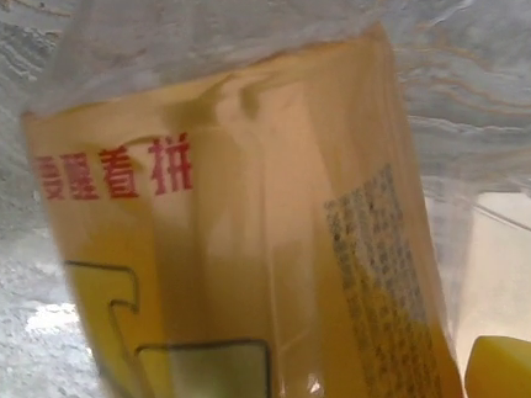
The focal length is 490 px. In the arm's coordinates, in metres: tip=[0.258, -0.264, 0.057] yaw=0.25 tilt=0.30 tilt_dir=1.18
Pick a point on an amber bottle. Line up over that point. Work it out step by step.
Amber bottle: at (238, 195)
Spot straight below the gripper: (226, 363)
Error right in the picture: about -0.002 m
Error up in the picture: about 0.039 m
Picture right, in the arm's axes = (cos(yaw), sin(yaw)) = (cos(0.25), sin(0.25)) = (0.969, 0.247)
Picture up, in the arm's axes = (-sin(yaw), cos(yaw)) = (-0.247, 0.969)
Move = error right * picture right + error up * picture up = -0.002 * (0.969, 0.247) + 0.039 * (-0.247, 0.969) = (-0.012, 0.037) m
Goal = tip + move = (0.258, -0.264) + (-0.012, 0.037) = (0.246, -0.227) m
Distance to move = sqrt((-0.012)^2 + 0.037^2) = 0.039 m
Lined up before moving (within 0.02 m)? 0.039 >= 0.02, so no
